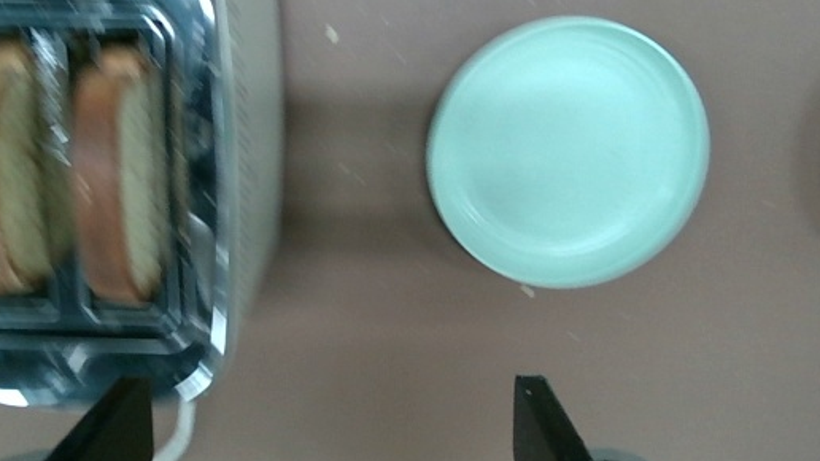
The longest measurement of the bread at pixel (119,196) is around 11.1 centimetres.
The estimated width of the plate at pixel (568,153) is 20.0 centimetres.
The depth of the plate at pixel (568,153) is 46.0 centimetres.
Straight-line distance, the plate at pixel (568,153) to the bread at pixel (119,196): 32.9 centimetres.
